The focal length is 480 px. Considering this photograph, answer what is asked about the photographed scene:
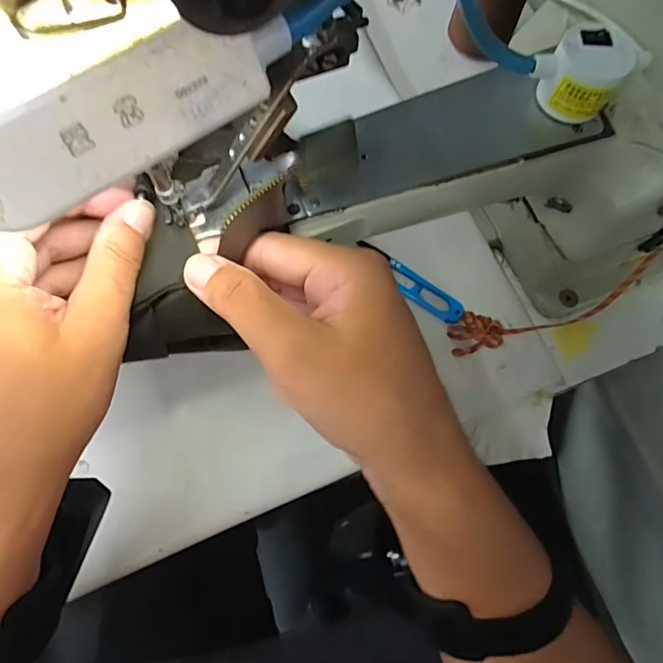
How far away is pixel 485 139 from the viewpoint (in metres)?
0.253

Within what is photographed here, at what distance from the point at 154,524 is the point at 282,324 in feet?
0.670

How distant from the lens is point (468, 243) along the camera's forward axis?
0.386 metres

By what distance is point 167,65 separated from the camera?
109mm

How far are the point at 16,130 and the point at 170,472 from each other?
0.876ft

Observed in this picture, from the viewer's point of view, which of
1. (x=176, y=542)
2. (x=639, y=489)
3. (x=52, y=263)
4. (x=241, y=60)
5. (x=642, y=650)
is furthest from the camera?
(x=642, y=650)

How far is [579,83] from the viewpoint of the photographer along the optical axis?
23.5 cm

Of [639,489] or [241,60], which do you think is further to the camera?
[639,489]

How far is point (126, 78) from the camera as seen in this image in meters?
0.106

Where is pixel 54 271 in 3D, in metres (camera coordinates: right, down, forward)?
(-0.134, -0.029, 0.233)

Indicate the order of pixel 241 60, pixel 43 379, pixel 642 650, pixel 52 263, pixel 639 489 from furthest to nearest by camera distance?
pixel 642 650
pixel 639 489
pixel 52 263
pixel 43 379
pixel 241 60

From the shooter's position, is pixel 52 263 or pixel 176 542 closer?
pixel 52 263

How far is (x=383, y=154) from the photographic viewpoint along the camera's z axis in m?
0.249

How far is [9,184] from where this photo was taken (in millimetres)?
103

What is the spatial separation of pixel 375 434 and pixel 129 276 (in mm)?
125

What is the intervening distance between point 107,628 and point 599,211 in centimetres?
50.4

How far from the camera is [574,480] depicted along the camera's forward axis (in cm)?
68.9

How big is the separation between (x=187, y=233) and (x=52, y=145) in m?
0.121

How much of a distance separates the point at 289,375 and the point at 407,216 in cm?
12.4

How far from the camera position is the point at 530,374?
350mm

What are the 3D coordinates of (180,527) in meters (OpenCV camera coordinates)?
(-0.099, 0.128, 0.314)

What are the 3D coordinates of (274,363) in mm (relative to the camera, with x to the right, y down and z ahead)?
(-22, 12, 186)

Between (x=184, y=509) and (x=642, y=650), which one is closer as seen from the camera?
(x=184, y=509)
